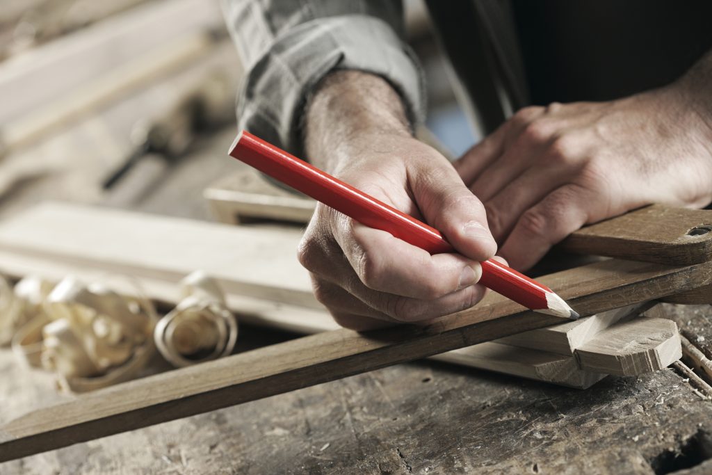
Give me the width of the red carpenter pencil at [389, 218], please. Report lengths in mm.
Approx. 10 millimetres.
How long is the red carpenter pencil at [389, 218] please (mm)?
Approx. 165 millimetres.
Please report the distance between the lens and the red carpenter pencil at [389, 218]. Report lengths in mm.
Approx. 449 millimetres.
